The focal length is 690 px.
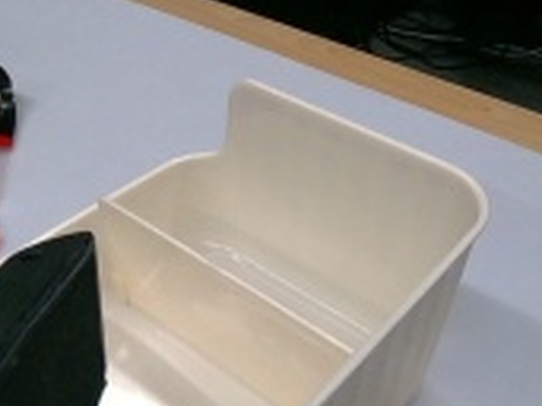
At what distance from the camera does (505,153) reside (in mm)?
407

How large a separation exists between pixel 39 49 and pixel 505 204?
1.107 ft

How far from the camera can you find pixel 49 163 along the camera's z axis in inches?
15.43

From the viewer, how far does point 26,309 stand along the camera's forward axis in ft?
0.250

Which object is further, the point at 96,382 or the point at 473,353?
the point at 473,353

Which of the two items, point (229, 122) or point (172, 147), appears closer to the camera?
point (229, 122)

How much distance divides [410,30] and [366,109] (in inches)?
67.75

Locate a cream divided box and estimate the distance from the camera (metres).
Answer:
(435, 182), 0.242 metres

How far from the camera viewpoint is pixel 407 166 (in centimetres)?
24.8

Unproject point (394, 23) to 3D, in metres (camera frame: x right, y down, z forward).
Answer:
(0.376, -0.542, 2.099)

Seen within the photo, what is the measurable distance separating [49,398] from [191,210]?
0.242 m

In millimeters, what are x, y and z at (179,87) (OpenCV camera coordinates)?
(-61, -76, 460)

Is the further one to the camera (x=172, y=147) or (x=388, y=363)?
(x=172, y=147)

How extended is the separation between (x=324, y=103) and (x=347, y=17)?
1.552 m

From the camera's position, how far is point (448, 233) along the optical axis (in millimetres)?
242

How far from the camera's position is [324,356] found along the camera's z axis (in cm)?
22.1

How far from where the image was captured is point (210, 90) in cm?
45.8

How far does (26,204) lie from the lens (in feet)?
1.193
